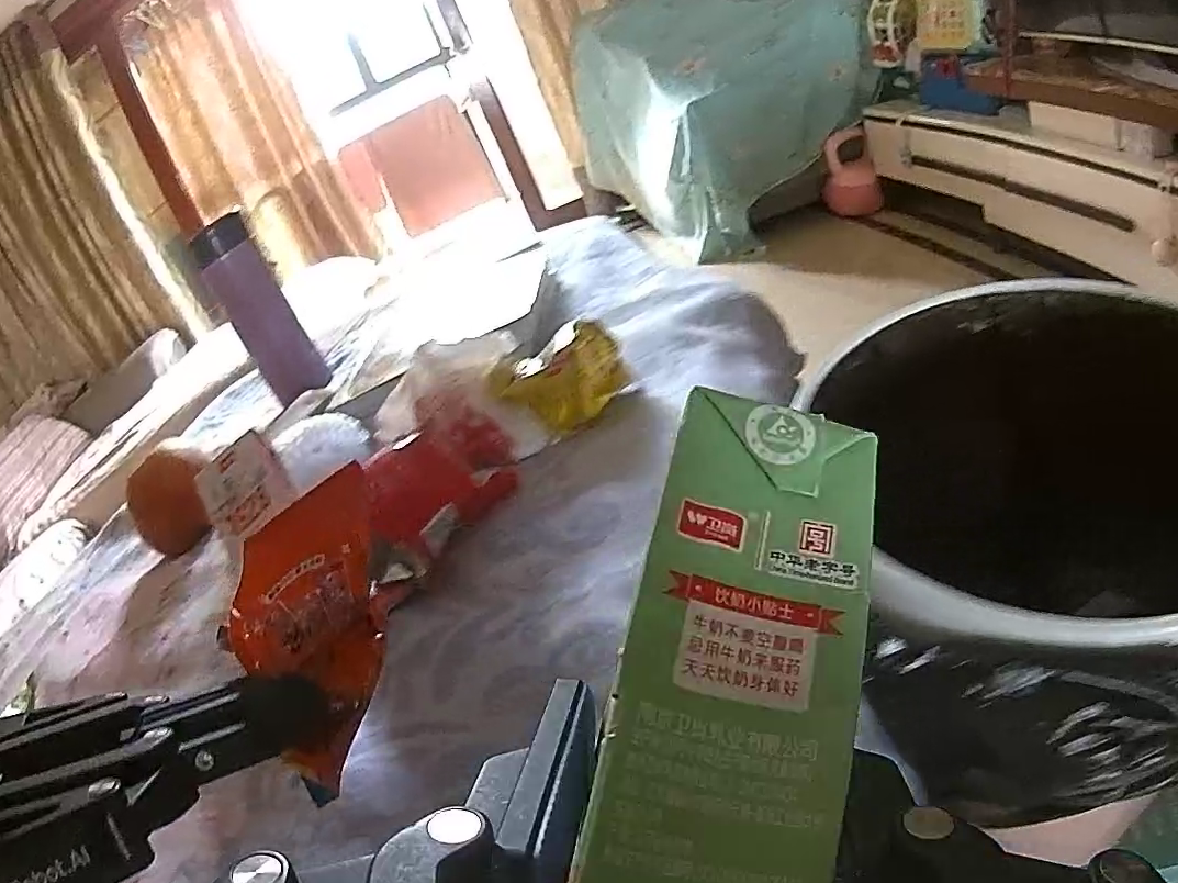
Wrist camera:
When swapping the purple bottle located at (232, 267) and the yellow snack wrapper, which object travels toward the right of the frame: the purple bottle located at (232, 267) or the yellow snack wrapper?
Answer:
the purple bottle
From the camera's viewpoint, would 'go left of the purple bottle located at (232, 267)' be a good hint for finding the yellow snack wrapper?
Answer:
no
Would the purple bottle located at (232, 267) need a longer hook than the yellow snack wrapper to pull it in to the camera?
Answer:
yes
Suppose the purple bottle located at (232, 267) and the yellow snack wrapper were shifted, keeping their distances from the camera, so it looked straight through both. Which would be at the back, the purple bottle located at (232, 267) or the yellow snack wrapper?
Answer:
the purple bottle
